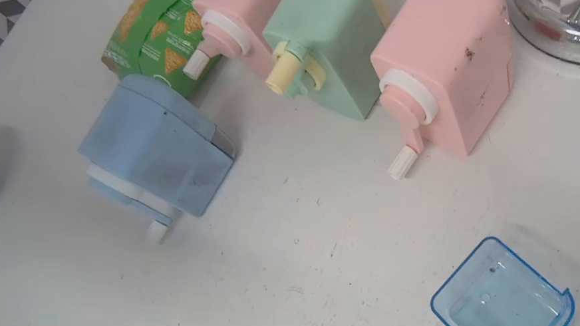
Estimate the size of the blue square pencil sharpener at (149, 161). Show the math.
Real size ≈ 7.6 cm
Edges: (117, 200), (195, 107)
Apparent size = √((195 − 117)² + (200 − 107)²) = 121 px
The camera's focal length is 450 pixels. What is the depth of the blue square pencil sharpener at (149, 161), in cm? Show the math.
Depth = focal length × real size / apparent size = 450 × 7.6 / 121 = 28.3 cm
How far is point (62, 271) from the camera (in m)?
0.351
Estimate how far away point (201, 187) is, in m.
0.319
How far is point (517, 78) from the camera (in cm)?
29.6
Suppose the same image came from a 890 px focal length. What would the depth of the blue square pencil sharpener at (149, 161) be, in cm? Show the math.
Depth = focal length × real size / apparent size = 890 × 7.6 / 121 = 55.9 cm
